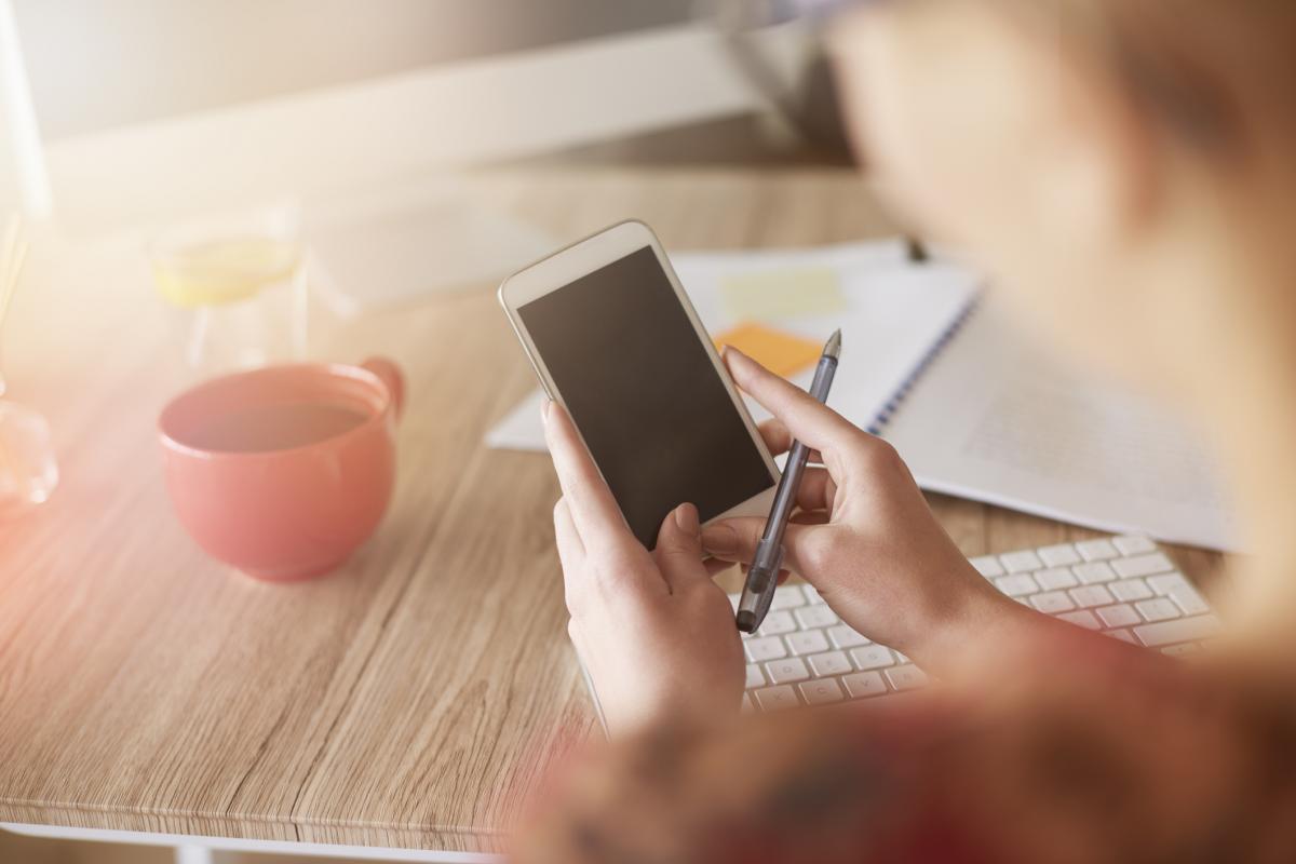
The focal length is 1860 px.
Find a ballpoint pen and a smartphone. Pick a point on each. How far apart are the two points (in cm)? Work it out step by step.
Ballpoint pen: pixel (782, 509), depth ≈ 82.4 cm
Smartphone: pixel (639, 380), depth ≈ 85.6 cm
Gap across the image ≈ 8.6 cm
Depth gap = 85.6 - 82.4 = 3.2 cm
Total distance = √(gap across the image² + depth gap²) = √(8.6² + 3.2²) = 9.2 cm
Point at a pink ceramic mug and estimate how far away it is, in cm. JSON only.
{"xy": [285, 462], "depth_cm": 85.3}
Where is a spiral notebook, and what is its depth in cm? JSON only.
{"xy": [968, 396], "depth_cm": 103.9}
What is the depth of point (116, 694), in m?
0.832
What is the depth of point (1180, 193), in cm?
55.3
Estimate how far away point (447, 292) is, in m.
1.236
